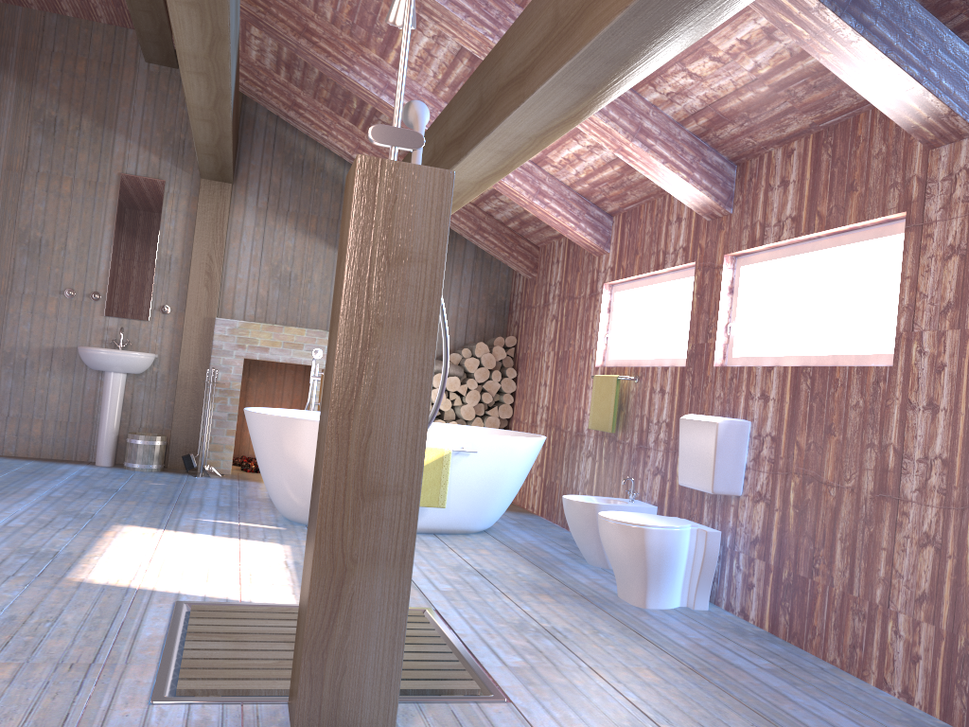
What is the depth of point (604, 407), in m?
5.384
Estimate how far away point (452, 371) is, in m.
7.356
